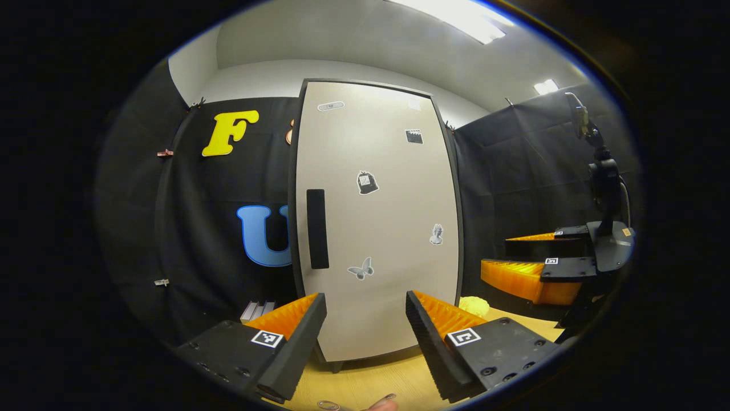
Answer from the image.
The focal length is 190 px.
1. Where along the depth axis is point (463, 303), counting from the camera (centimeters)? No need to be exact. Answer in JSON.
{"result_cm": 60}
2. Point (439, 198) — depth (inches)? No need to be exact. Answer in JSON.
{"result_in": 15}
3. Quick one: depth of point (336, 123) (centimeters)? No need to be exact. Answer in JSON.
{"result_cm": 35}
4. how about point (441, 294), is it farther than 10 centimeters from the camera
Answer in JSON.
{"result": true}
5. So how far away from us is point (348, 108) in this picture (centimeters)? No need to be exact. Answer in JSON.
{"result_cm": 37}
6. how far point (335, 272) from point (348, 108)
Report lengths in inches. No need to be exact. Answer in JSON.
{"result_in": 16}
